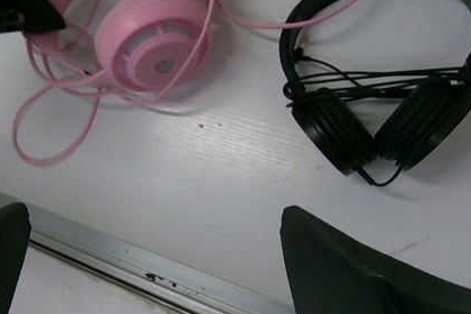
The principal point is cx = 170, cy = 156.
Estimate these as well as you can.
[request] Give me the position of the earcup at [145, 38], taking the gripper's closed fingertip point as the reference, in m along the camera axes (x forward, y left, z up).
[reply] [0.216, 0.014, 0.116]
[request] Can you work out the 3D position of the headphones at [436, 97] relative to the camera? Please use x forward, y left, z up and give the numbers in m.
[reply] [0.286, -0.174, 0.039]
